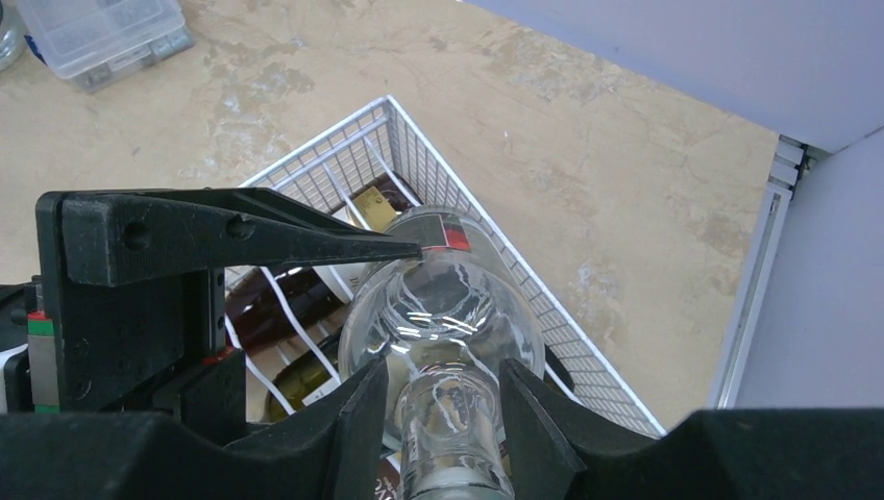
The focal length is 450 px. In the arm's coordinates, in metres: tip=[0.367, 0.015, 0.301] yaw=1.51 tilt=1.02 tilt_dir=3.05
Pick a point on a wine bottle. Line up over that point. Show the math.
Wine bottle: pixel (314, 292)
Where the gripper would land: (441, 368)
Offset right in the picture: about -0.095 m
Offset up in the picture: about 0.070 m
Picture right, in the arm's axes = (cos(yaw), sin(yaw)) = (cos(1.51), sin(1.51)) = (0.061, 0.998)
Picture up, in the arm's axes = (-sin(yaw), cos(yaw)) = (-0.998, 0.061)
Move = offset right * picture right + offset up * picture up = -0.095 * (0.061, 0.998) + 0.070 * (-0.998, 0.061) = (-0.076, -0.091) m
Goal = tip + move = (0.367, 0.015) + (-0.076, -0.091) = (0.291, -0.076) m
Distance to move = sqrt((-0.076)^2 + (-0.091)^2) = 0.119 m
Lined up already (within 0.02 m)? 0.119 >= 0.02, so no
